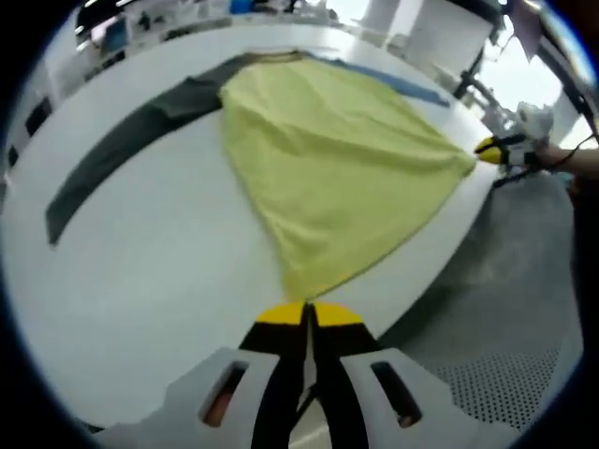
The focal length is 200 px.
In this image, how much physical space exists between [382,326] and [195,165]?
20.8cm

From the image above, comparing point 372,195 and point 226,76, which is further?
point 226,76

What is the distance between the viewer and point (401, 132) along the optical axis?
0.783 ft

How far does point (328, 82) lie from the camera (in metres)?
0.275

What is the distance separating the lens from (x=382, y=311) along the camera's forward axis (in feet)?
0.423

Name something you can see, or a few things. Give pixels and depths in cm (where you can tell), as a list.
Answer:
- perforated mat [506,392]
- blue sleeve [402,83]: 38.8 cm
- white table [140,272]: 10.7 cm
- grey sleeve [122,141]

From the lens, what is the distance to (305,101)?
0.229 m

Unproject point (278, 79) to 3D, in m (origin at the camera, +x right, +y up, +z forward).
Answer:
(-0.045, 0.221, 0.256)

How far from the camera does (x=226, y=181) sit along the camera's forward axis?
0.511 feet

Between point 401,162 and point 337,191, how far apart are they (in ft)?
0.318

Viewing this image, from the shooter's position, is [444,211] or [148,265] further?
[444,211]

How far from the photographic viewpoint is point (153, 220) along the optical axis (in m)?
0.128

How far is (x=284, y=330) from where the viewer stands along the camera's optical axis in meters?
0.078

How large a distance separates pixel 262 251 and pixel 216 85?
10.42 inches

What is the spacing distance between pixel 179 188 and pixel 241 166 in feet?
0.193

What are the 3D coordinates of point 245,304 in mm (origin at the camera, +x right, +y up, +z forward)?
(-40, -55, 116)

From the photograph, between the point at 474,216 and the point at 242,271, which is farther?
the point at 474,216

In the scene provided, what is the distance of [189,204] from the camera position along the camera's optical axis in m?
0.140
